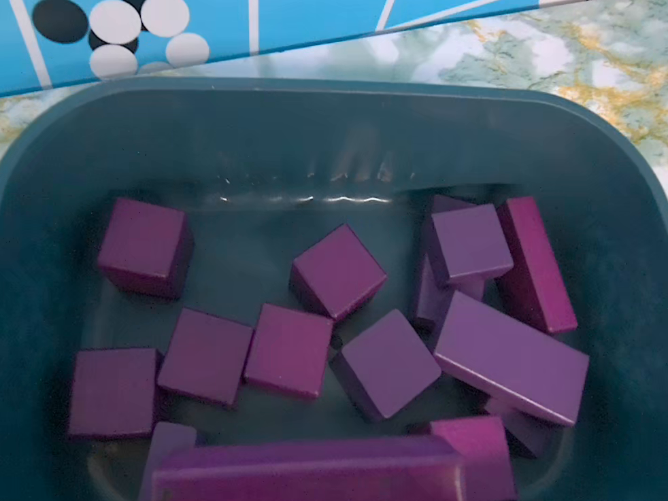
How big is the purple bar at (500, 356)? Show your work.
Real size ≈ 6.0 cm
Edge pixels: (439, 326), (581, 397)
Size in pixels = sqrt((581 - 439)^2 + (397 - 326)^2) = 159 px
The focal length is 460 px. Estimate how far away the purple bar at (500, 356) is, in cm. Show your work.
Depth = focal length * real size / size in pixels = 460 * 6.0 / 159 = 17.4 cm
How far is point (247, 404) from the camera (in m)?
0.194
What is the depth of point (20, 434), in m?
0.149
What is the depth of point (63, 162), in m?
0.167
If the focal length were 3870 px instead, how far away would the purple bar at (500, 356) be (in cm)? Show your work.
Depth = focal length * real size / size in pixels = 3870 * 6.0 / 159 = 146.0 cm
